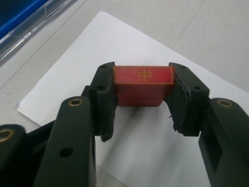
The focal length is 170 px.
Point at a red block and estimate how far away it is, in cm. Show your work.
Position in the image: (142, 85)
Opposite edges: (115, 85), (172, 86)
Size in pixels = √((172 - 115)² + (86 - 85)²) = 57 px
True size ≈ 2.8 cm
Distance from the camera = focal length · true size / size in pixels = 170 · 2.8 / 57 = 8.4 cm
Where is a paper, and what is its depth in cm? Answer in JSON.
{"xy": [148, 149], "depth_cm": 11.7}
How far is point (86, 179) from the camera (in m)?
0.04
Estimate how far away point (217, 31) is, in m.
0.15
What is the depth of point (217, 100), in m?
0.07
